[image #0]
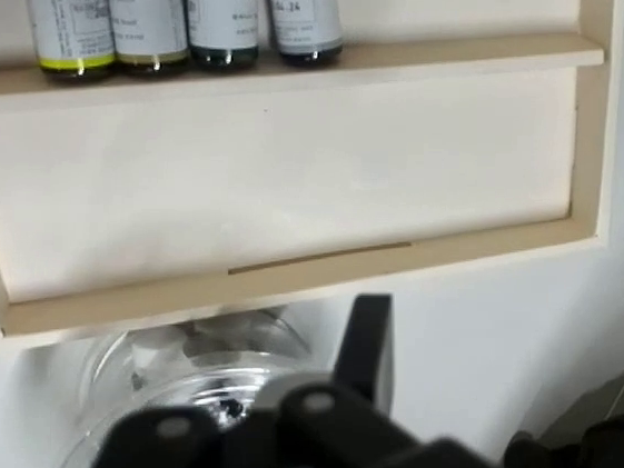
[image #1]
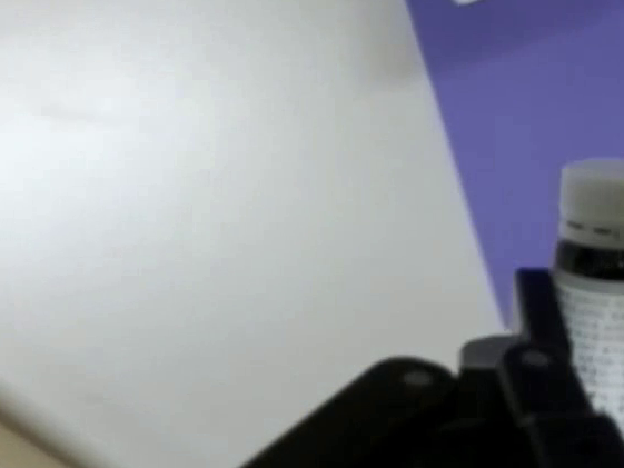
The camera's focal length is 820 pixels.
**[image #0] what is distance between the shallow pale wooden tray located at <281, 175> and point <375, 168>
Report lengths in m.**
Somewhere around 0.039 m.

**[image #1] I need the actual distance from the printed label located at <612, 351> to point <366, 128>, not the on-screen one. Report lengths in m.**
Just about 0.187 m.

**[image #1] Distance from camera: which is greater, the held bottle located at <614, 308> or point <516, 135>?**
The farther one is point <516, 135>.

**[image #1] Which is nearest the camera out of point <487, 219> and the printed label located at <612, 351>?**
The printed label located at <612, 351> is closer to the camera.

